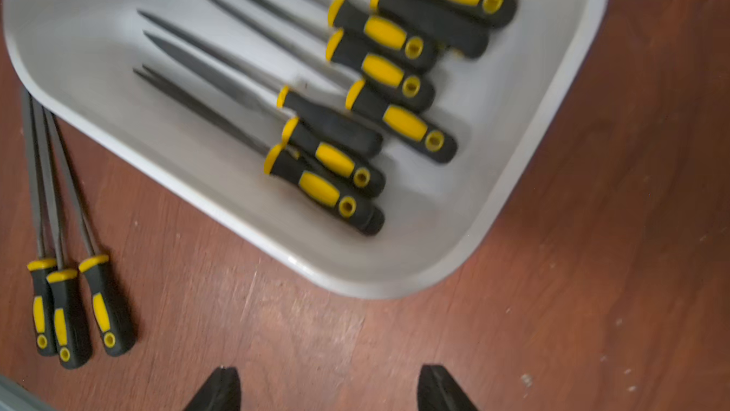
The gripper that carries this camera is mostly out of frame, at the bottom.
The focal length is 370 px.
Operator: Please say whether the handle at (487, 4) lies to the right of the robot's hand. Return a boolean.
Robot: True
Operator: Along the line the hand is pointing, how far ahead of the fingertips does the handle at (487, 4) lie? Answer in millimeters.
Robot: ~127mm
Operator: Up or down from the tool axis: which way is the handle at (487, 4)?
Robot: Up
